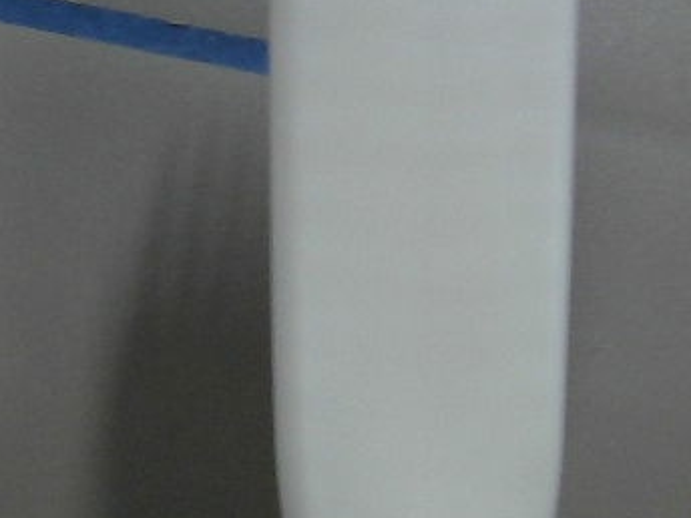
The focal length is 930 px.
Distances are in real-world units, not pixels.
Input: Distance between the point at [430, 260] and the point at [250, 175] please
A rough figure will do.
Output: approximately 166 millimetres
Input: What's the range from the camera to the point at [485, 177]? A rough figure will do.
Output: approximately 125 millimetres
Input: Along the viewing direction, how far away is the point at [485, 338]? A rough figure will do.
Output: approximately 124 millimetres
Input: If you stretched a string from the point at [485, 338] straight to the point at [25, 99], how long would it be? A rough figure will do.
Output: approximately 203 millimetres
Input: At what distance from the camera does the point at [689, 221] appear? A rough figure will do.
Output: approximately 286 millimetres
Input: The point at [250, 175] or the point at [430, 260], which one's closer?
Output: the point at [430, 260]
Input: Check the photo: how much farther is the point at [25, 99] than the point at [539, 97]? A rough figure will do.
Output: approximately 154 millimetres
